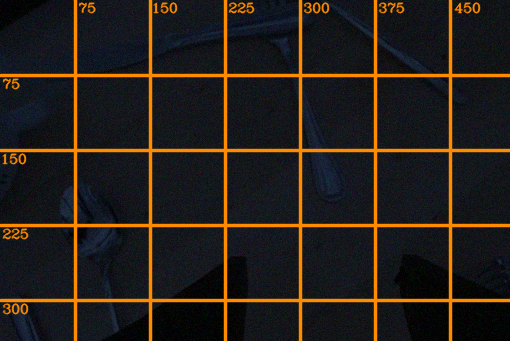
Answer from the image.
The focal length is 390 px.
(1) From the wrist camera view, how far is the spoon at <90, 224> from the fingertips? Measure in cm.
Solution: Around 19.5 cm
